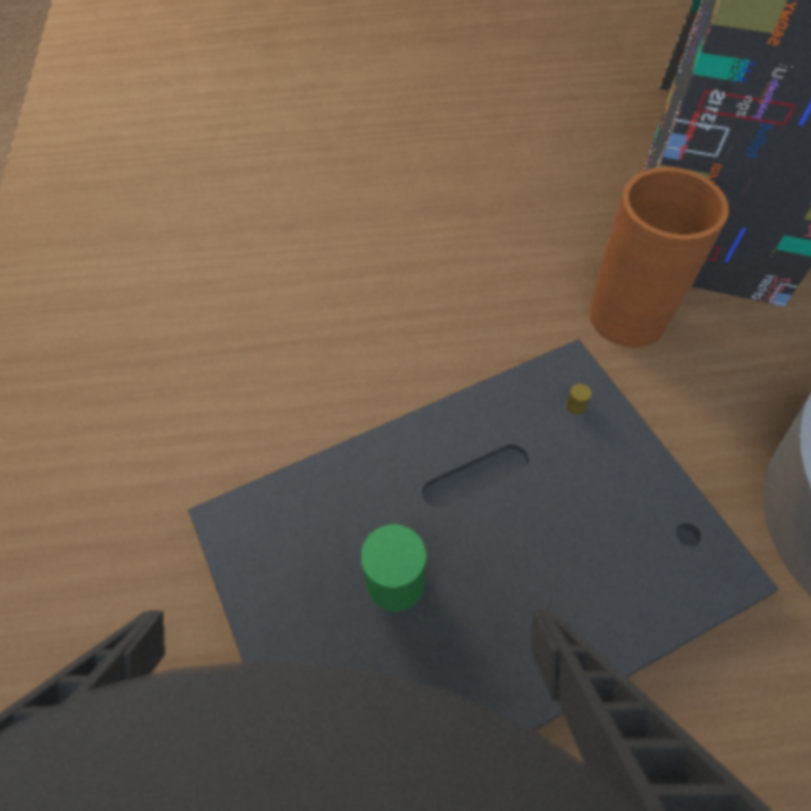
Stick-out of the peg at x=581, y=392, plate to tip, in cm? 1.0
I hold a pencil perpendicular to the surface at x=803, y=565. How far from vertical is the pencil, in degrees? 83
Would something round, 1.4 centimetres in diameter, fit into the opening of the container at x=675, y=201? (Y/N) Y
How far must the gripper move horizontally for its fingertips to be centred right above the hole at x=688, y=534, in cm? 11.3
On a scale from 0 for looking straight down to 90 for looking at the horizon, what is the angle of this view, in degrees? 32
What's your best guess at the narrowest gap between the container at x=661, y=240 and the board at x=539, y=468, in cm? 1.3
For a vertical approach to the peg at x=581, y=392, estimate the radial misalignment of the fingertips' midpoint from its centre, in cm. 12.0
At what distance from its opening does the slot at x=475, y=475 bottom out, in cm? 0.4
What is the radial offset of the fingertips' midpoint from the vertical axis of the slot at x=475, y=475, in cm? 7.6
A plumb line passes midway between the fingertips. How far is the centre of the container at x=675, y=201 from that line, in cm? 17.5
